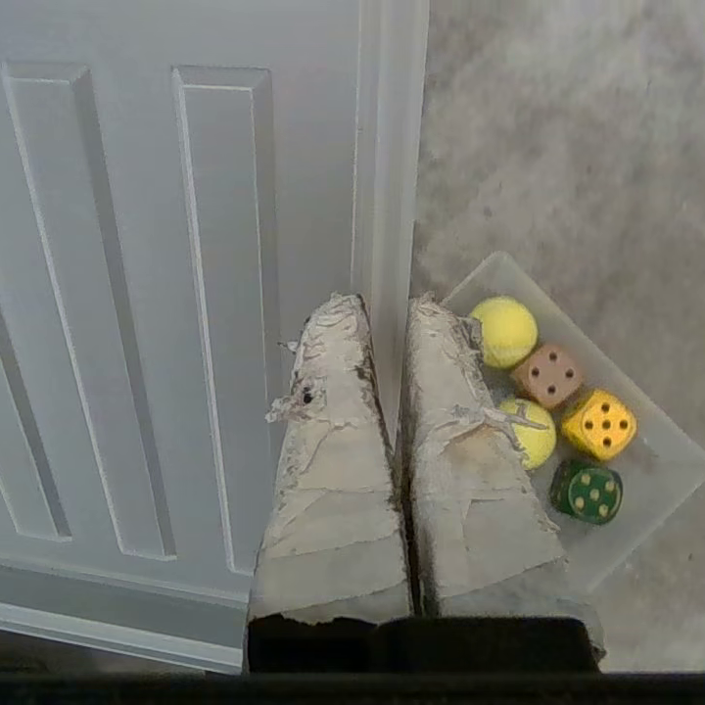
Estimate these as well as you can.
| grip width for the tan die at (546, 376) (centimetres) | 5.3 |
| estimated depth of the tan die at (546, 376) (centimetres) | 57.4 |
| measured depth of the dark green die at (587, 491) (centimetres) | 56.1 |
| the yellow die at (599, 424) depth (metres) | 0.566 |
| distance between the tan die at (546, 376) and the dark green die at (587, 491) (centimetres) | 10.7 |
